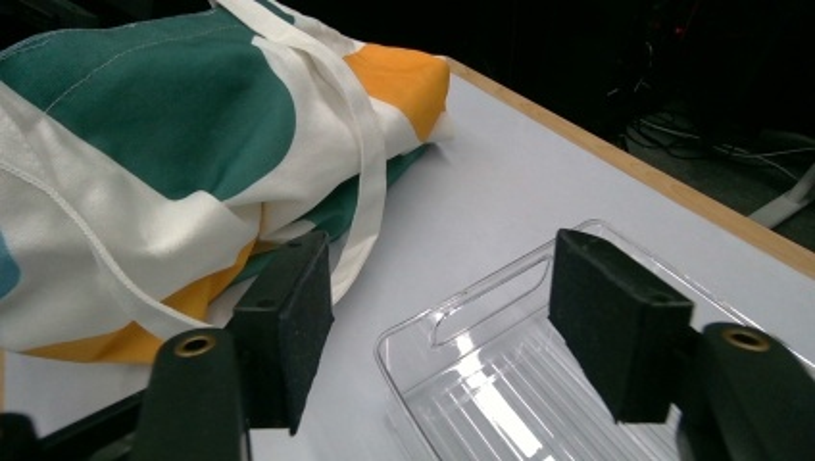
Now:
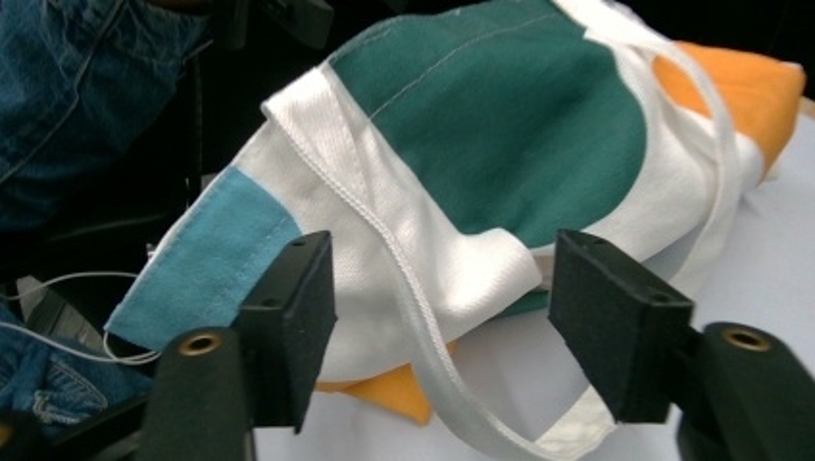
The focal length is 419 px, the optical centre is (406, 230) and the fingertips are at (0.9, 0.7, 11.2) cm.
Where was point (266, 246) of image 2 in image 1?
out of view
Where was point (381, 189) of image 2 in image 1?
[63, 166]
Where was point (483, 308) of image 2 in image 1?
[183, 248]
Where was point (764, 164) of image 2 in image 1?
[412, 124]
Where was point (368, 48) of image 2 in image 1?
[26, 56]
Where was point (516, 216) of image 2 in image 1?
[215, 180]
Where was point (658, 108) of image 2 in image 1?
[310, 90]
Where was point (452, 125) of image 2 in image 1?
[132, 114]
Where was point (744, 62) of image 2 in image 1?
[409, 56]
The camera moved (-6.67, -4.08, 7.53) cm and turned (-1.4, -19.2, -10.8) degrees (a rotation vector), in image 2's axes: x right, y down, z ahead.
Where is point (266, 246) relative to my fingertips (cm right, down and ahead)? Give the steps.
Match in image 1: out of view, so can't triangulate
Estimated depth ~ 14.4 cm
Right of the camera = (x - centre x) * depth / focal length = (266 - 406) * 14.4 / 419 = -4.8 cm
Down from the camera = (y - centre y) * depth / focal length = (246 - 230) * 14.4 / 419 = 0.5 cm
From the fingertips = (right, down, depth) - fingertips = (-4.8, 0.5, 14.4) - (0.9, 0.7, 11.2) = (-5.7, -0.2, 3.2) cm
Between the fingers? no
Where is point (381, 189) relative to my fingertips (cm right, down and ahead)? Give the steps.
Match in image 1: (63, 166)
Lens distortion: small
Corrected for the turn = (63, 166) rotated by (1.4, 19.2, 10.8) degrees = (266, 127)
Parallax in x = 266 - 381 = -115 px
Pixels from centre = 266 - 406 = -140 px
Depth = (focal length * move right - pixels from centre * move ahead) / parallax = (419 * (-6.67) - (-140) * 7.53) / (-115) = (-2794.73 - (-1054.2)) / (-115) = -1740.53 / (-115) = 15.1 cm
Right of the camera = (x - centre x) * depth / focal length = (381 - 406) * 15.1 / 419 = -0.9 cm
Down from the camera = (y - centre y) * depth / focal length = (189 - 230) * 15.1 / 419 = -1.5 cm
From the fingertips = (right, down, depth) - fingertips = (-0.9, -1.5, 15.1) - (0.9, 0.7, 11.2) = (-1.8, -2.2, 3.9) cm
Between the fingers? no
